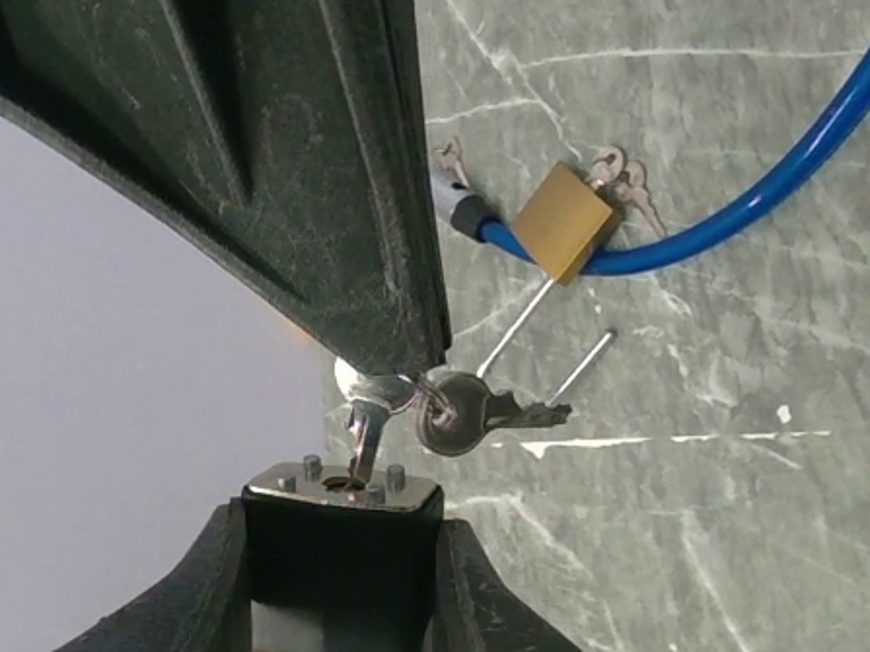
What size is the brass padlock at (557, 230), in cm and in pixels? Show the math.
Real size ≈ 4.6 cm
Endpoints: (533, 262), (591, 188)
Size in the image = sqrt((591 - 533)^2 + (262 - 188)^2) = 94 px
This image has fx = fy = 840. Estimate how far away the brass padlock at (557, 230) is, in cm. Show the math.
Depth = focal length * real size / size in the image = 840 * 4.6 / 94 = 41.1 cm
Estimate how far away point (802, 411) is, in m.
0.34
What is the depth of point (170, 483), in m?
0.67
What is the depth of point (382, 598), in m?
0.14
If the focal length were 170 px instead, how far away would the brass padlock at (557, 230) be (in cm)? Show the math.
Depth = focal length * real size / size in the image = 170 * 4.6 / 94 = 8.3 cm
